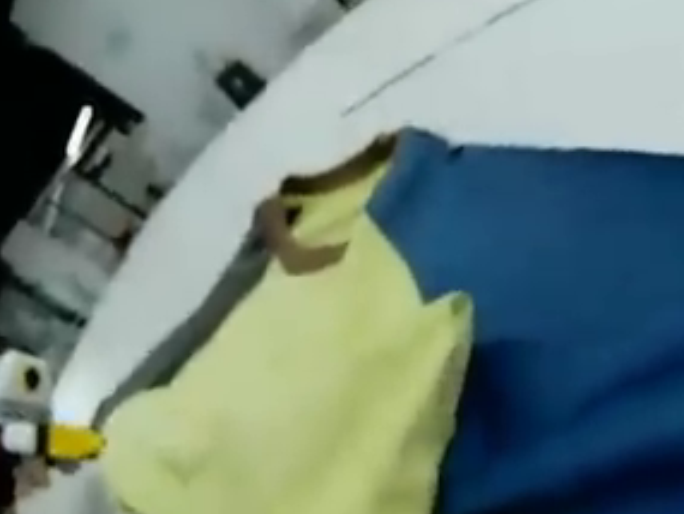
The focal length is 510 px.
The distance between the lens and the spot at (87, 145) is 4186 mm.
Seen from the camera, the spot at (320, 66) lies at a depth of 831 mm.
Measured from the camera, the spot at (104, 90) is 3323 mm away.
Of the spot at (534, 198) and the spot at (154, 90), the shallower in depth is the spot at (534, 198).
